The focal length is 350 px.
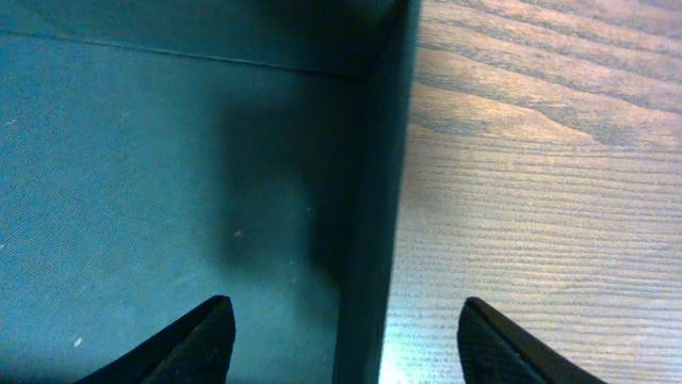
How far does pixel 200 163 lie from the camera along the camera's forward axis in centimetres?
14.8

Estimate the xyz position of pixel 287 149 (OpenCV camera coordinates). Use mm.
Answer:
(-25, -19, 152)

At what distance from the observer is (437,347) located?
0.16m

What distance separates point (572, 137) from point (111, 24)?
0.21 m

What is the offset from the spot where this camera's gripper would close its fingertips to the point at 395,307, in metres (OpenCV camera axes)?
(0.025, 0.020, 0.066)

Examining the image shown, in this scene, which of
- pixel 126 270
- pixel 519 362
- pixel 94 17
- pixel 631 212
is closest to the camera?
pixel 519 362

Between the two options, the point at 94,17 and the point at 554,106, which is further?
the point at 554,106

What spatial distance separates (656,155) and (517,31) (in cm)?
9.5

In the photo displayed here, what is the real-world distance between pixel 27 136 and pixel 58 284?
63mm

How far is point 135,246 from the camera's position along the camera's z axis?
0.15 m

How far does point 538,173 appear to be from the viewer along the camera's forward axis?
0.543 ft

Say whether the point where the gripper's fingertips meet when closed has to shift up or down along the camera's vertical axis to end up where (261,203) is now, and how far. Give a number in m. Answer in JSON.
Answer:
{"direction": "up", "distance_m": 0.029}

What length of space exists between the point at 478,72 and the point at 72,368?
0.22 m

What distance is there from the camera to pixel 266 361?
0.15 m

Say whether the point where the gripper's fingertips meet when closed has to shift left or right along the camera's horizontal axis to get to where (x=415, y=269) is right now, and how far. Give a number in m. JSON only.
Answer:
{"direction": "right", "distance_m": 0.034}

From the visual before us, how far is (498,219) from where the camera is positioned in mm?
164

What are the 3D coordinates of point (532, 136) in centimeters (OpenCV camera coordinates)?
(9.0, -2.7, 16.4)

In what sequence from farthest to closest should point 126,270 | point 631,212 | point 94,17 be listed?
point 631,212
point 126,270
point 94,17

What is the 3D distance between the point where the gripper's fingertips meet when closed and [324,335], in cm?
7.0

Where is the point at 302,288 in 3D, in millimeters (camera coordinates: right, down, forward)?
(-19, 43, 155)

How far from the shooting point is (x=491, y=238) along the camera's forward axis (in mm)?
164

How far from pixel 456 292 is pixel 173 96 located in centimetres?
15.5

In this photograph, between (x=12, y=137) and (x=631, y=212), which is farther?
(x=631, y=212)

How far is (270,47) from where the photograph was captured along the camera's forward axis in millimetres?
137

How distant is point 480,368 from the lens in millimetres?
81

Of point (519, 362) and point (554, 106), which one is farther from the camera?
point (554, 106)

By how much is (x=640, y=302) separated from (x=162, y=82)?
25.1 cm
